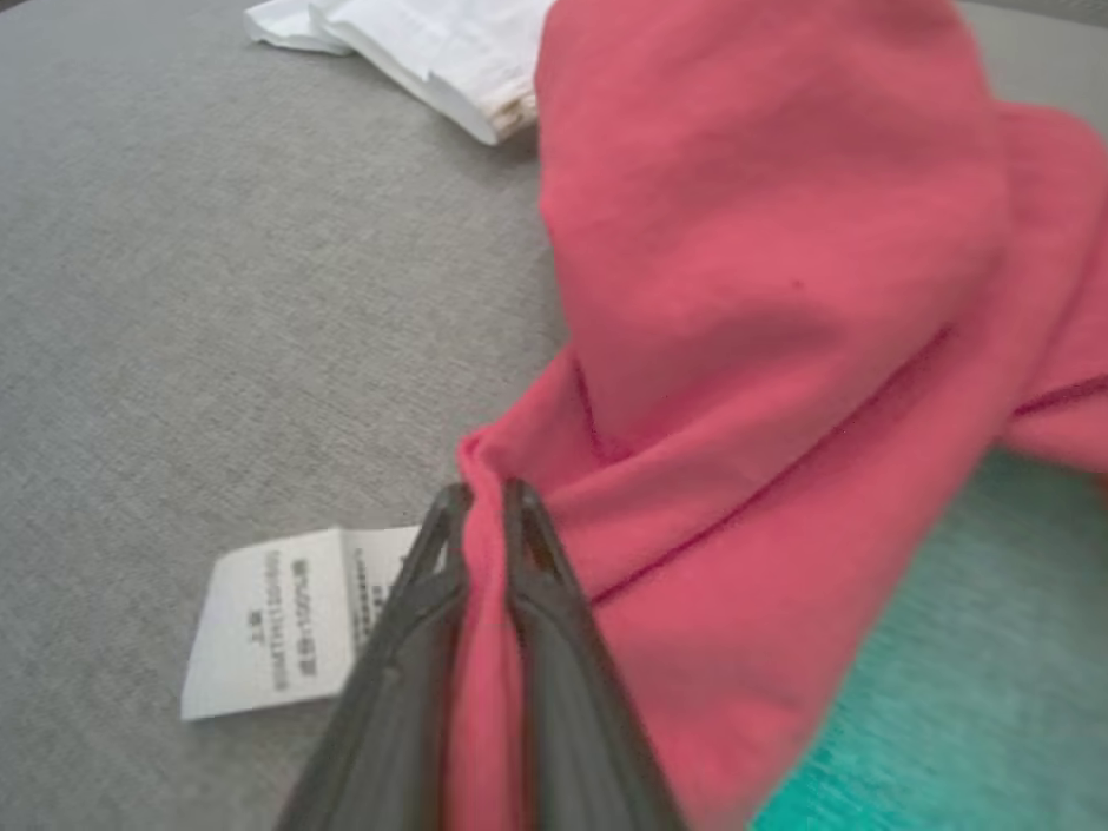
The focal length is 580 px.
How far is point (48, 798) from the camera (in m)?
0.10
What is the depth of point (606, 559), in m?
0.09
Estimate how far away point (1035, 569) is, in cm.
8.6
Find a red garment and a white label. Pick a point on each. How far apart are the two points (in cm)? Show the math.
Red garment: at (879, 284), depth: about 8.1 cm
White label: at (297, 591), depth: about 9.6 cm
Difference across the image: about 9.8 cm
Depth difference = 9.6 - 8.1 = 1.5 cm
Straight-line distance = sqrt(difference across the image^2 + depth difference^2) = sqrt(9.8^2 + 1.5^2) = 9.9 cm
